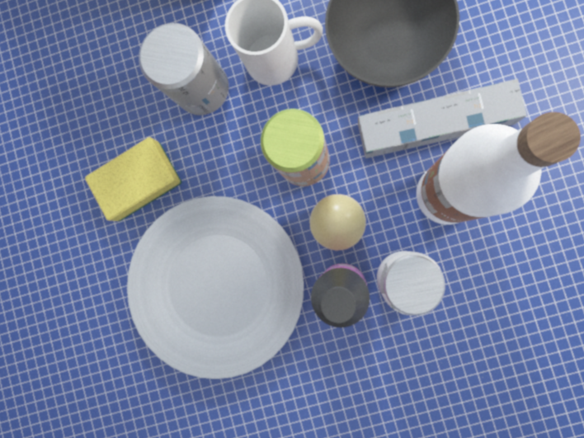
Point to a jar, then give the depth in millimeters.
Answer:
[411, 283], 466 millimeters

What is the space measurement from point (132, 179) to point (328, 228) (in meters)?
0.261

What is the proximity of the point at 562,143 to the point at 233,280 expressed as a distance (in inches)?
16.48

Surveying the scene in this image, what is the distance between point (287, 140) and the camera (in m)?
0.465

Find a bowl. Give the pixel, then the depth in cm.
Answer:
[392,25], 57.6 cm

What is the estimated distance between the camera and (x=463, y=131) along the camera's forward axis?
0.531m

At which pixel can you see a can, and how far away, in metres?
[295,147], 0.463 metres

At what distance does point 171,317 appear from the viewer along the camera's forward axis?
590mm

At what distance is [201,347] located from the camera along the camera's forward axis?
0.580 m

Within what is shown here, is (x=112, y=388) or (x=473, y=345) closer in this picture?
(x=473, y=345)

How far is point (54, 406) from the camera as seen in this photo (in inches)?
24.08

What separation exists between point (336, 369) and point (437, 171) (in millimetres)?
284

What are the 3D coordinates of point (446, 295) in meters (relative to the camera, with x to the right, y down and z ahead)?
(0.190, 0.094, 0.552)

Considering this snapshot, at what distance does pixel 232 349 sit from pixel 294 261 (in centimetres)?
13.6

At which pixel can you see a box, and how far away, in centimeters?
(440, 118), 52.7 centimeters

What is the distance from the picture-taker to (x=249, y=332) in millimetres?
575

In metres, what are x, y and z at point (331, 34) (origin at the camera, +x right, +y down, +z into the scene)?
(0.048, -0.224, 0.550)

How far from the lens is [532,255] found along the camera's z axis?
1.775 feet

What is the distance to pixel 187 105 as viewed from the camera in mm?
563
